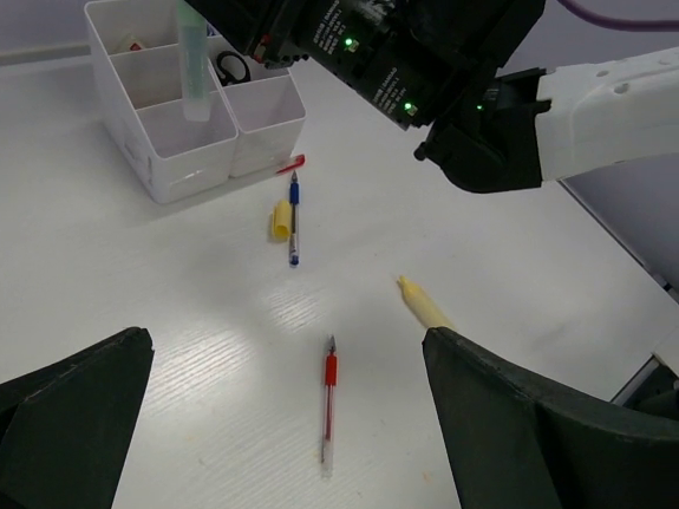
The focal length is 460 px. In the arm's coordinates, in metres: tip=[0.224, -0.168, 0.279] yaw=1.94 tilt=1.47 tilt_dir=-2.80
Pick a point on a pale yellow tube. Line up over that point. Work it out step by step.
Pale yellow tube: at (417, 301)
Going straight down, the gripper lands at: (209, 486)
Gap right in the image: about 0.207 m
Gap up in the image: about 0.198 m
Image right, in the arm's axes = (cos(yaw), sin(yaw)) = (cos(1.94), sin(1.94)) = (-0.361, 0.933)
Image up, in the arm's axes = (-sin(yaw), cos(yaw)) = (-0.933, -0.361)
Move = gap right * image right + gap up * image up = 0.207 * (-0.361, 0.933) + 0.198 * (-0.933, -0.361) = (-0.259, 0.122) m
New position = tip + move = (0.224, -0.168) + (-0.259, 0.122) = (-0.035, -0.046) m
Length of the move = sqrt((-0.259)^2 + 0.122^2) = 0.286 m
Lined up to begin with (within 0.02 m)? 0.286 >= 0.02, so no
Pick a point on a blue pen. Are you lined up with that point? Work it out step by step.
Blue pen: at (294, 178)
Going straight down, the gripper lands at: (209, 486)
Gap right in the image: about 0.065 m
Gap up in the image: about 0.348 m
Image right, in the arm's axes = (cos(yaw), sin(yaw)) = (cos(1.94), sin(1.94)) = (-0.361, 0.933)
Image up, in the arm's axes = (-sin(yaw), cos(yaw)) = (-0.933, -0.361)
Move = gap right * image right + gap up * image up = 0.065 * (-0.361, 0.933) + 0.348 * (-0.933, -0.361) = (-0.348, -0.065) m
New position = tip + move = (0.224, -0.168) + (-0.348, -0.065) = (-0.124, -0.233) m
Length of the move = sqrt((-0.348)^2 + (-0.065)^2) = 0.354 m
Lined up (within 0.02 m)? 0.354 >= 0.02, so no
